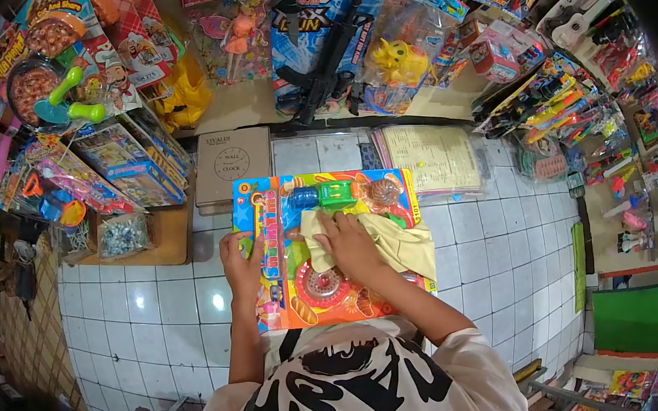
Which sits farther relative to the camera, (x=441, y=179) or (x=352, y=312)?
(x=441, y=179)

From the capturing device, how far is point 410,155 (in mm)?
1111

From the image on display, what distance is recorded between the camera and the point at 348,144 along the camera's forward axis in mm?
1146

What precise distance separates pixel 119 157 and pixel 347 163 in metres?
0.911

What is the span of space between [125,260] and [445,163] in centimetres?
147.9

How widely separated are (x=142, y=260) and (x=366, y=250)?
87.5 cm

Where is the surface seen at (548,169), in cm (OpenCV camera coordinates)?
(141.3, -26.9, 113.4)

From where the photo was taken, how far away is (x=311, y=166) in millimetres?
1099

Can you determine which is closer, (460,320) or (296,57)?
(460,320)

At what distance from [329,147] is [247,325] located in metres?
0.916

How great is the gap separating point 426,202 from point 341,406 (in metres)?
1.018

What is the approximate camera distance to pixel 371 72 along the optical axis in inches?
24.10

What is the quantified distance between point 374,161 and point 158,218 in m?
0.952

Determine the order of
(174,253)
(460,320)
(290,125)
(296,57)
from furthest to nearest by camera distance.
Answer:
(290,125) → (174,253) → (296,57) → (460,320)

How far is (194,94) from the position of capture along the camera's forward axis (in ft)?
2.122

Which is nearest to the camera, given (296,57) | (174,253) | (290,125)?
(296,57)

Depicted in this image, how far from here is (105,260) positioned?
687 mm

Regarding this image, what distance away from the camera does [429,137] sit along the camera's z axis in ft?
3.710

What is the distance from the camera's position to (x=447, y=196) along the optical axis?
1.111 m

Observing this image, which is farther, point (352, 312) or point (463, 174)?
point (463, 174)

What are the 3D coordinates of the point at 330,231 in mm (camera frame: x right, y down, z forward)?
(3, 44, 414)

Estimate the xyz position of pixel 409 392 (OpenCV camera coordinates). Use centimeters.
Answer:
(8.5, 18.6, 19.1)

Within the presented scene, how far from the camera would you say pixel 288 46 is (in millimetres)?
544
